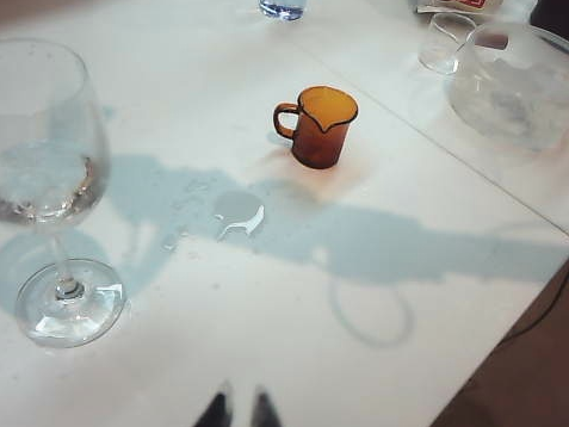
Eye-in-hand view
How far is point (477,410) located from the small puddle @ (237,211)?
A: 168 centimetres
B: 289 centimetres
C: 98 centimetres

C

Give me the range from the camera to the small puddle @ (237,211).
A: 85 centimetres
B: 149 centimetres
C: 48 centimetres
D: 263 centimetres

C

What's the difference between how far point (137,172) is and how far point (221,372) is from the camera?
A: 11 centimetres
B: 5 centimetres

A

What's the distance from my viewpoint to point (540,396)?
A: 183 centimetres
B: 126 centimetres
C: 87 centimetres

B

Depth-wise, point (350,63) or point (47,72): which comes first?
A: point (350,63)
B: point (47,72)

B

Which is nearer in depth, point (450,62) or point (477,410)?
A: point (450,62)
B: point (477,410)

A

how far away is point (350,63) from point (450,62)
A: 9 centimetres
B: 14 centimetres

B

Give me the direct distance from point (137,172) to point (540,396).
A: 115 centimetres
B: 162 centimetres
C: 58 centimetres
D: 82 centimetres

A

